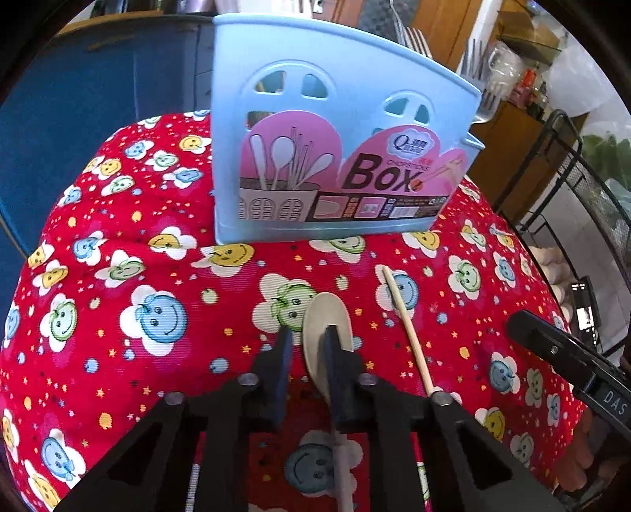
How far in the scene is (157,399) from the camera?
0.291 ft

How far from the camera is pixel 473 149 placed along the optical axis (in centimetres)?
13.1

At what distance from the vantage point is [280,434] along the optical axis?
9.4 cm

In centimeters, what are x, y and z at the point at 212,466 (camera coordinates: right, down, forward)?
(-2.4, 4.8, 4.2)

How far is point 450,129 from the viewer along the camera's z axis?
0.362 feet

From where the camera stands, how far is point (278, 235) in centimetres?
15.3

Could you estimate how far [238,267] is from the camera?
0.428 ft

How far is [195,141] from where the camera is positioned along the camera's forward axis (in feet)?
0.756

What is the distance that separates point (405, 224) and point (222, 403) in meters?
0.172

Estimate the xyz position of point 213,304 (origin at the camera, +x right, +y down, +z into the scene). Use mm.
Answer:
(-49, 18, 116)

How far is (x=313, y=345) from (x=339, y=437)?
4.8 cm

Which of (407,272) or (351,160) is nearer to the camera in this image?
(351,160)

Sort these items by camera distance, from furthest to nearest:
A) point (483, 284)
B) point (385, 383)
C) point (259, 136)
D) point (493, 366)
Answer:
point (483, 284), point (493, 366), point (259, 136), point (385, 383)

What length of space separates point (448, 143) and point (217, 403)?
17.7 centimetres

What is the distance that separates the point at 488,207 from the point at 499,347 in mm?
251

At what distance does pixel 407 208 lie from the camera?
6.47 inches

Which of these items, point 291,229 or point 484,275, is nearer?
point 291,229
